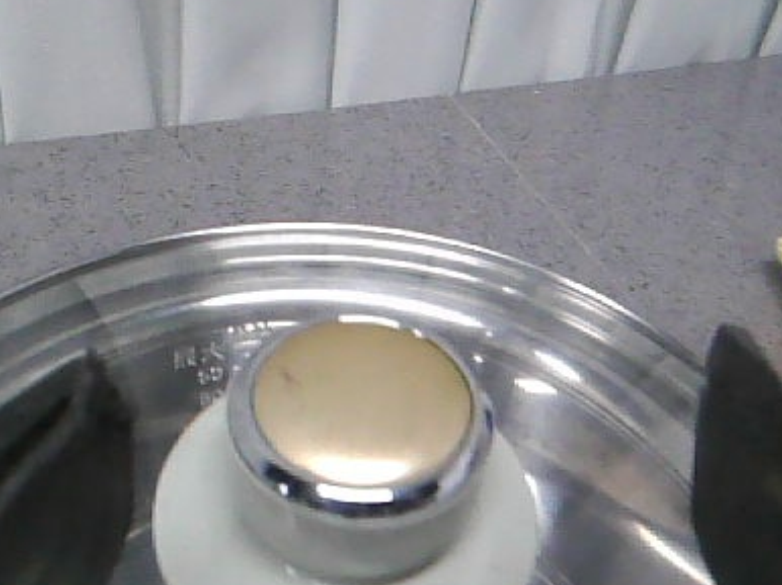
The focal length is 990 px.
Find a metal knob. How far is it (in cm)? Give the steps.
Location: (359, 420)
Endpoints: (360, 324), (360, 579)
Apparent span = 579 - 324 = 255 px
Actual span ≈ 4.4 cm
Depth = focal length · actual span / apparent span = 990 · 4.4 / 255 = 17.1 cm
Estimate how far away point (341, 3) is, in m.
0.59
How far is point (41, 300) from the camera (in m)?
0.26
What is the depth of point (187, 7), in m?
0.54
